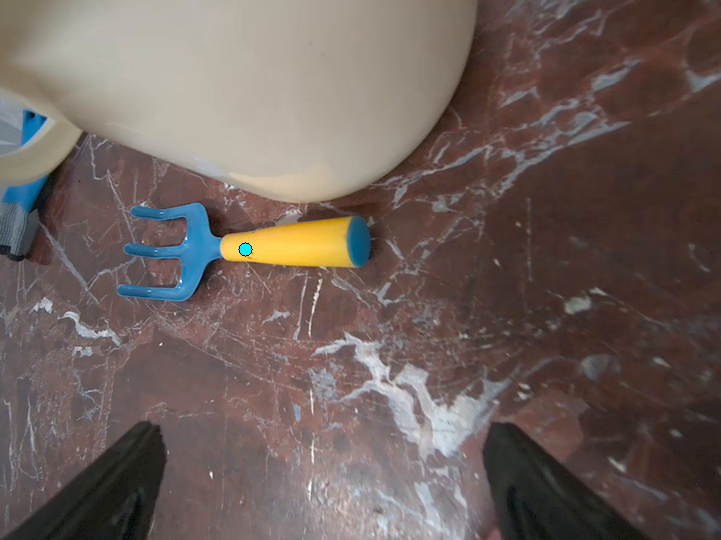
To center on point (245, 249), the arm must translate left.
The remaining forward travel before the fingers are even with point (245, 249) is five inches.
